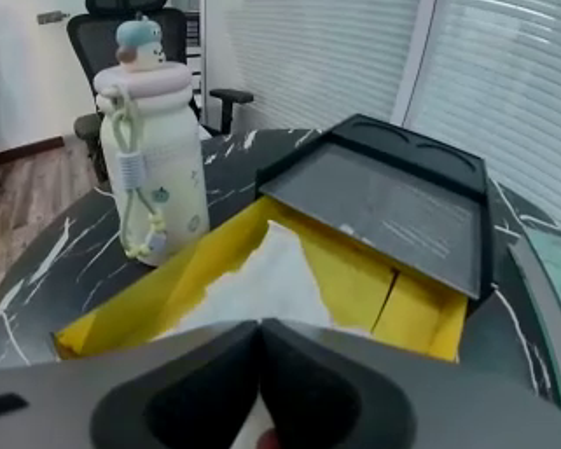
the spot at (58, 311) camera depth (inches) ... 6.9
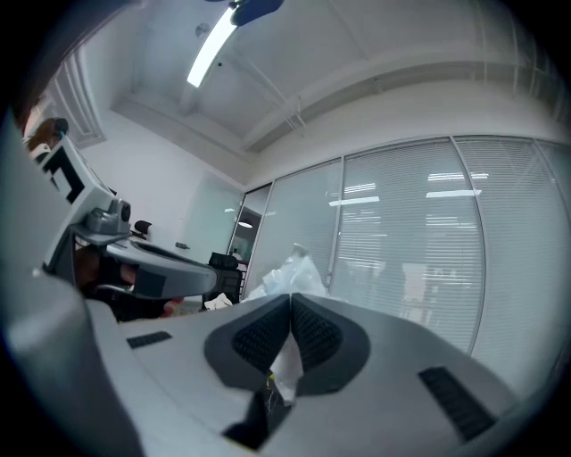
the spot at (222, 195) camera depth (inches) ... 91.2
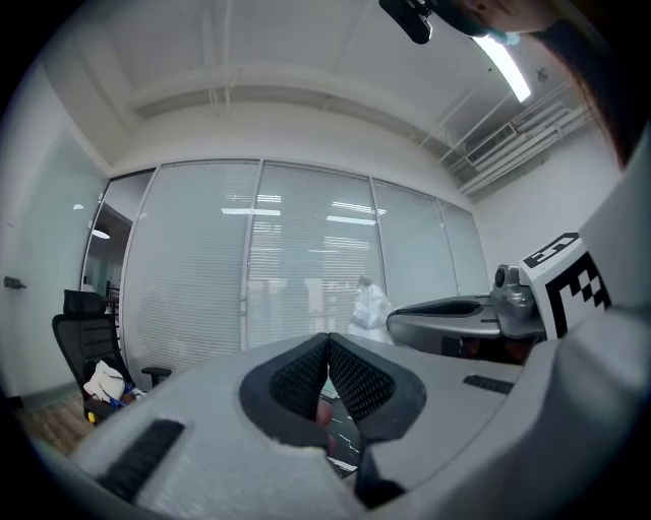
the spot at (226, 218) camera depth (inches) ... 39.6
